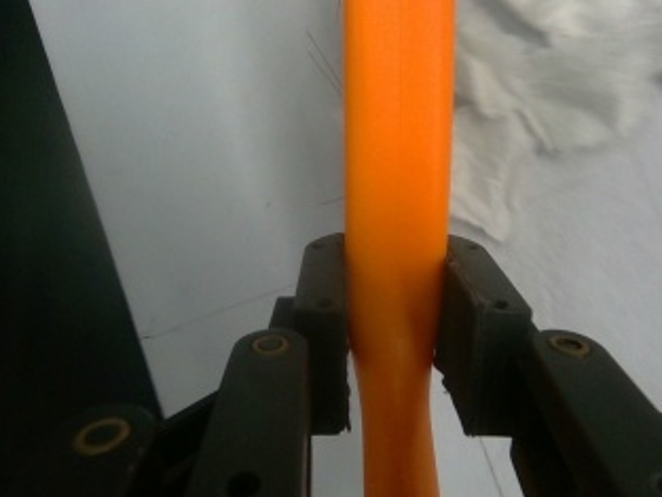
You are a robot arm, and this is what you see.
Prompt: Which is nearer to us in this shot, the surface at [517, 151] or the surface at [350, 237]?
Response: The surface at [350, 237].

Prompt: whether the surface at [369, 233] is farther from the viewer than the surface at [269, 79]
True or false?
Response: False.

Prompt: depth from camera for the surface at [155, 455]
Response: 2.4 inches.

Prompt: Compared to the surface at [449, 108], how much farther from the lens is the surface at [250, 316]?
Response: 3.4 inches.

